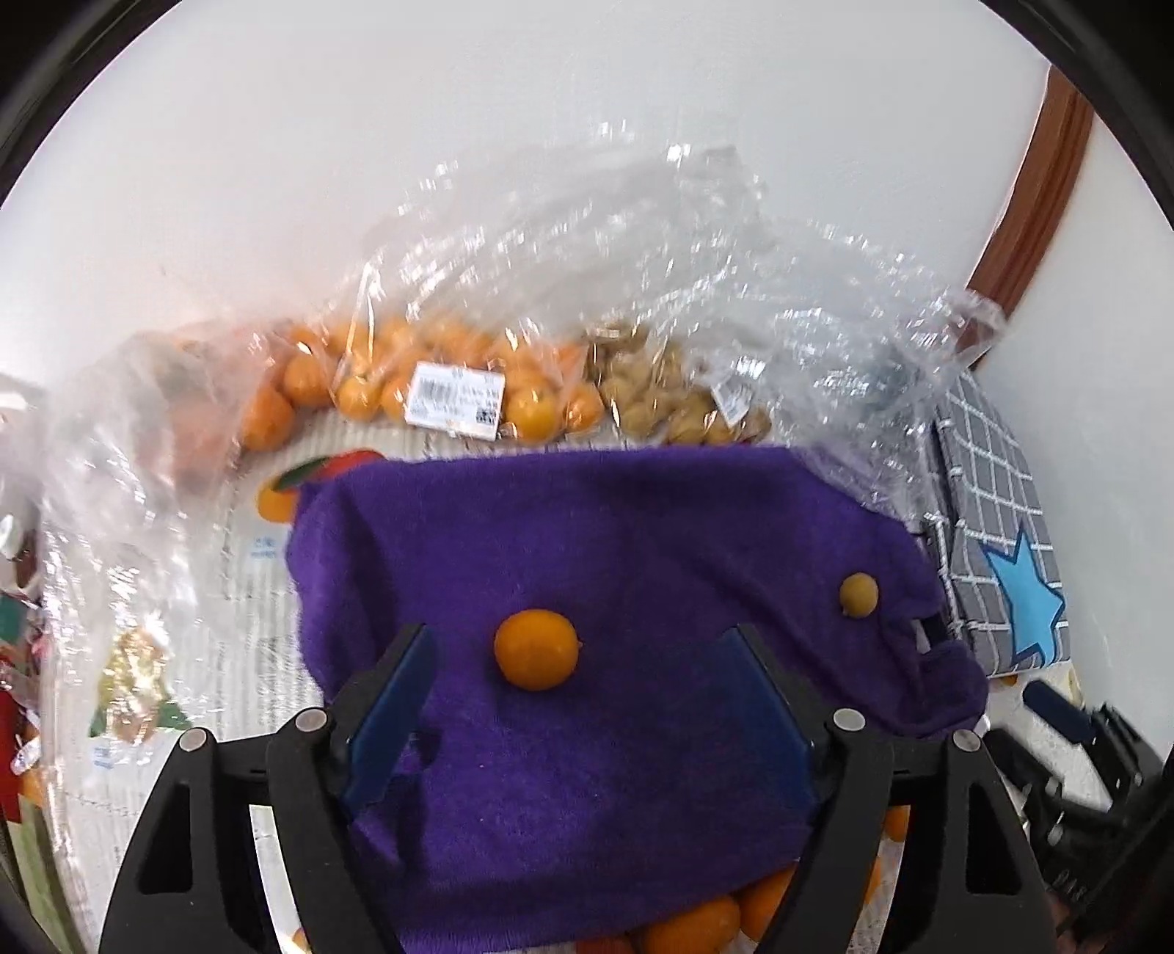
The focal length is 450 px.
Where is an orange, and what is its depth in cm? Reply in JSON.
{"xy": [536, 643], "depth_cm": 17.1}
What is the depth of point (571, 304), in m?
0.269
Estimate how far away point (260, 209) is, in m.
0.198
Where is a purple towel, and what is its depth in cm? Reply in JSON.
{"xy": [605, 803], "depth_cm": 16.2}
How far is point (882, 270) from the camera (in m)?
0.178
